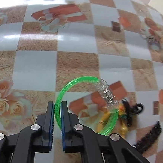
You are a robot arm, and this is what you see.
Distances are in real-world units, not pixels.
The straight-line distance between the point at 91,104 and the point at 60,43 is 11 cm.
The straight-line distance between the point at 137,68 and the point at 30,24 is 21 cm.
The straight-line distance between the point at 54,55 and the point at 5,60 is 8 cm.
